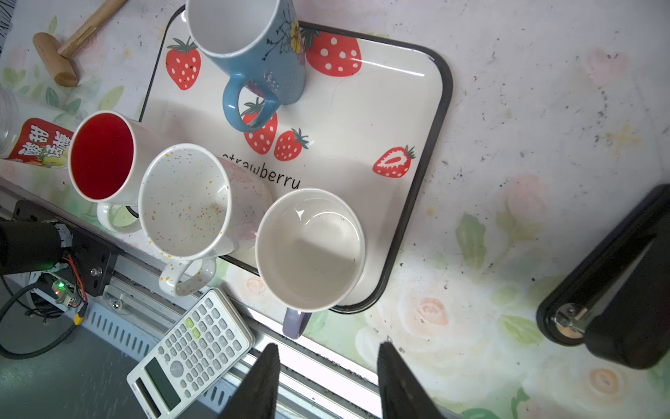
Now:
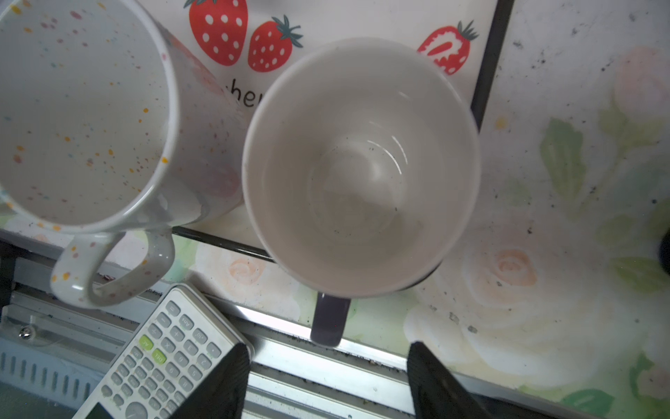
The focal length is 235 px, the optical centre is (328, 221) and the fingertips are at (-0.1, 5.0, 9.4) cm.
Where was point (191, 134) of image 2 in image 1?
[236, 213]
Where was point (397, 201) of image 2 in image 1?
[355, 255]
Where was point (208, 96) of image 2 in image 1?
[245, 190]
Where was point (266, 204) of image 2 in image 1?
[268, 252]
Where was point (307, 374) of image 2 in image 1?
[289, 363]
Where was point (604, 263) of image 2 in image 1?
[496, 317]
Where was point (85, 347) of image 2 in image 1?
[150, 320]
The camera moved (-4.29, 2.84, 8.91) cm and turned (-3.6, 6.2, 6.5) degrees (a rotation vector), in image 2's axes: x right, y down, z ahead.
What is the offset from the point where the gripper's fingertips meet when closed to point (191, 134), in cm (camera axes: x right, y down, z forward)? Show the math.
Same point in image 1: (236, 213)
Lens distortion: small, but non-square pixels can throw off triangulation
Estimated depth: about 9.0 cm
Right of the camera: about -5.3 cm
Down from the camera: about -3.1 cm
From the fingertips = (right, down, depth) - fingertips = (-5.3, -3.1, 9.0) - (-0.1, 5.0, 9.4) = (-5.2, -8.1, -0.4) cm
Between the fingers? no
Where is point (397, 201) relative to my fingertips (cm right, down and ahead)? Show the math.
Same point in image 1: (355, 255)
Lens distortion: small
With the camera's turn undone = (355, 255) rotated by (3.6, -6.2, -6.5) degrees = (332, 238)
Shift in x = 332 - 397 = -65 px
Pixels from centre = 332 - 328 = 4 px
Depth = (focal length * move right - pixels from centre * move ahead) / shift = (235 * (-4.29) - 4 * 8.91) / (-65) = (-1008.15 - 35.64) / (-65) = -1043.79 / (-65) = 16.1 cm
Right of the camera = (x - centre x) * depth / focal length = (397 - 328) * 16.1 / 235 = 4.7 cm
Down from the camera = (y - centre y) * depth / focal length = (201 - 221) * 16.1 / 235 = -1.4 cm
From the fingertips = (right, down, depth) - fingertips = (4.7, -1.4, 16.1) - (-0.1, 5.0, 9.4) = (4.8, -6.4, 6.7) cm
Between the fingers? no
